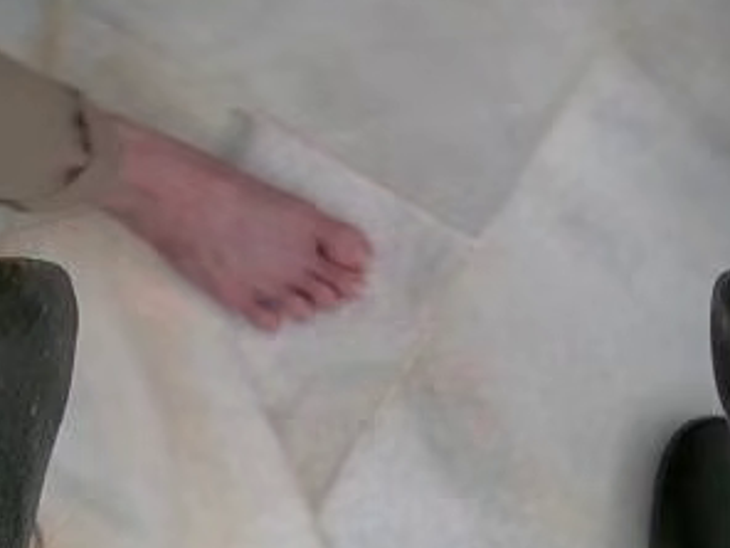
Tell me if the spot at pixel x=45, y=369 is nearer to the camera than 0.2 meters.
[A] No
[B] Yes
B
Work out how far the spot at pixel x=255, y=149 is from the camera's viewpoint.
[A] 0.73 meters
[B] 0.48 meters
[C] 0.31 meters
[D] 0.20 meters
A
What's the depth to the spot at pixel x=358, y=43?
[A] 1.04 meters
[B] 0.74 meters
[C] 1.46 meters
B
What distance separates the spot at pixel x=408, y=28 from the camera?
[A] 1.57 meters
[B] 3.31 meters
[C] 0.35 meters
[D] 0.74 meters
D
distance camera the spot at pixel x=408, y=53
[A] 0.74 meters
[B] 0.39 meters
A
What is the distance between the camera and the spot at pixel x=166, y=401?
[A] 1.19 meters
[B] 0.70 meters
B
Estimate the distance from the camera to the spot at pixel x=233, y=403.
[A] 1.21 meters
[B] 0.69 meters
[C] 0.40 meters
B
